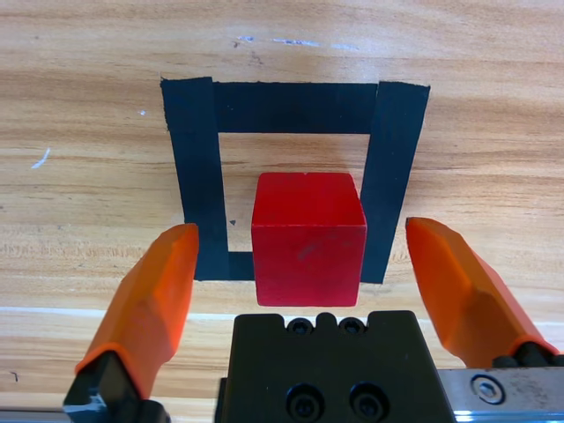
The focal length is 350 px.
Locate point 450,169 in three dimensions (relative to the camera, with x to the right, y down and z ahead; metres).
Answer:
(0.073, -0.019, 0.149)

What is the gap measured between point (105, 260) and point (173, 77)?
0.105 meters

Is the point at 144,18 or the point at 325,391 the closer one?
the point at 325,391

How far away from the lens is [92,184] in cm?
15.7

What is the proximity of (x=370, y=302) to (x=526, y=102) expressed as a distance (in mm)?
120

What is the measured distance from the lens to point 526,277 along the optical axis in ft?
0.594

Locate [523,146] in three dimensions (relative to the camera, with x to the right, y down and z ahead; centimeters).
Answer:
(10.1, -2.8, 14.2)

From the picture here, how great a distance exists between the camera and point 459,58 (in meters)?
0.125

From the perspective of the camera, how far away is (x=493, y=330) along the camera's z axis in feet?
0.294

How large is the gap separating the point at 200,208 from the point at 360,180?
2.93 inches

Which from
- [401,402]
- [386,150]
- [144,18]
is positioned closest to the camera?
[401,402]

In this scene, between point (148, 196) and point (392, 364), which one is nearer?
point (392, 364)

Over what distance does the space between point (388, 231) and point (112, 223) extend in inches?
5.27

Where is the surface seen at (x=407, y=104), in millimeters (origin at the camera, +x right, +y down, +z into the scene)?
(49, -43, 134)

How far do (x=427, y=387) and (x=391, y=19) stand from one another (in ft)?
0.374

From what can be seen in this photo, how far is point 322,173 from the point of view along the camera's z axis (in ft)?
0.494

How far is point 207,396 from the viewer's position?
24.9 centimetres

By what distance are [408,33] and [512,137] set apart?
0.062 meters

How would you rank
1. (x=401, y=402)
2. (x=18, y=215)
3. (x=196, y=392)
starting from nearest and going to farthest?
1. (x=401, y=402)
2. (x=18, y=215)
3. (x=196, y=392)

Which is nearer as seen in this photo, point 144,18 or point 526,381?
point 526,381

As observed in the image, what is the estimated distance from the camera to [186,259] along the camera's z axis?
0.385ft

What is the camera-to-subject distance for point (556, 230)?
0.165 m

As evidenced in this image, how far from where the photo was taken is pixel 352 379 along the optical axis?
0.216ft
